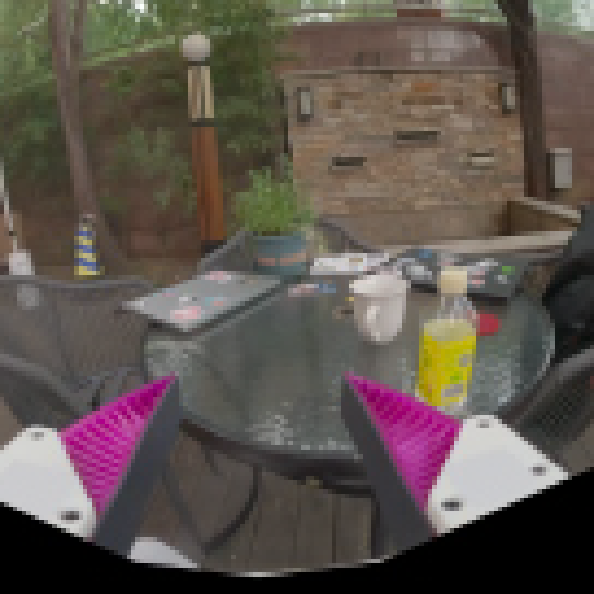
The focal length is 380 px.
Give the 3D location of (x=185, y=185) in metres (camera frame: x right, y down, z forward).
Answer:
(-0.884, -0.873, 2.853)

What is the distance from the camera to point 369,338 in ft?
2.000

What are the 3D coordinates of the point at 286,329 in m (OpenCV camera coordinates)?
(-0.019, 0.060, 0.689)

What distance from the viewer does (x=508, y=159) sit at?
3.348m

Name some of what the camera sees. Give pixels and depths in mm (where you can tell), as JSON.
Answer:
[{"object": "metal mesh chair", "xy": [45, 347]}, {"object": "round glass-topped table", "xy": [294, 355]}, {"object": "white cup", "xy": [377, 303], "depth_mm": 575}, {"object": "low brick wall", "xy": [417, 146], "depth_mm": 3351}]

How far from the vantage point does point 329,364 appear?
568mm

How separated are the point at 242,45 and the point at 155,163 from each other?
1290 millimetres

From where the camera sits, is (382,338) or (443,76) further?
(443,76)

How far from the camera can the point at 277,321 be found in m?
0.729

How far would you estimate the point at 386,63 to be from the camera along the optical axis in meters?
3.084

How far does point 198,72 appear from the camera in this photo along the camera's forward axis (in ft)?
8.026

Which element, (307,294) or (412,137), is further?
(412,137)

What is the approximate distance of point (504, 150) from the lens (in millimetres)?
3316

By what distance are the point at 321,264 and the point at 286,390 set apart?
60.9 cm

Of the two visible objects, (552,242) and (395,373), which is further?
(552,242)

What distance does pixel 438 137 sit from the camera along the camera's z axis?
331.0cm

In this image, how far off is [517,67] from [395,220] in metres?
2.201

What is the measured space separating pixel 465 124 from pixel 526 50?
3.855 ft
